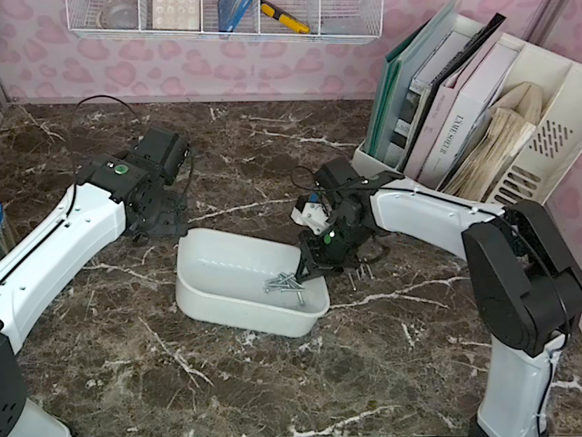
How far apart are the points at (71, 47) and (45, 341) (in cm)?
61.9
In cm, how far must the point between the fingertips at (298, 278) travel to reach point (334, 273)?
8.5
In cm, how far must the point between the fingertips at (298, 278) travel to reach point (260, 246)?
8.9
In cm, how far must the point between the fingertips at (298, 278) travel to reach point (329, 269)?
9.1
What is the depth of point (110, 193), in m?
0.565
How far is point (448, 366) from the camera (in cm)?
84.6
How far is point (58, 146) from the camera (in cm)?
115.9
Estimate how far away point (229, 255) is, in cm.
91.2
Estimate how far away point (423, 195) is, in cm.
65.3
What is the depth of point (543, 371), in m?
0.560
